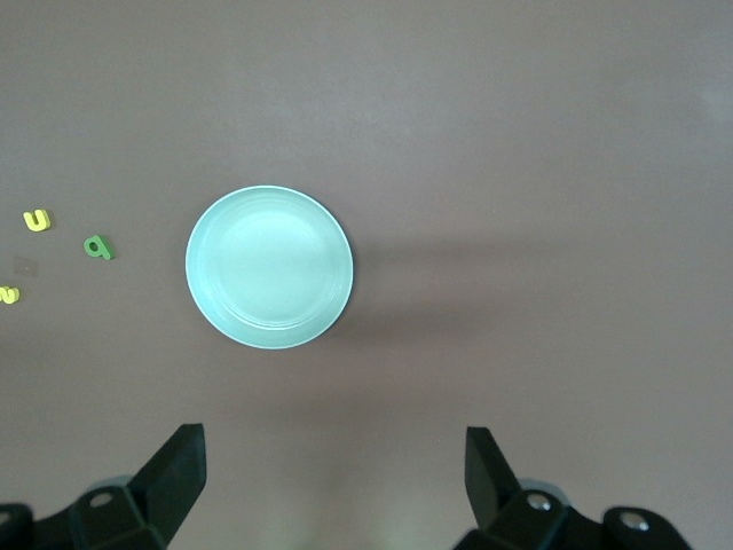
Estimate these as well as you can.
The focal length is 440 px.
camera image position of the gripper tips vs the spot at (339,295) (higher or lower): lower
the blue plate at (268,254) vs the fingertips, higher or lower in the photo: higher
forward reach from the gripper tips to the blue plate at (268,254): 39 cm
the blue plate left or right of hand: left
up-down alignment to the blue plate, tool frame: up: 4 cm
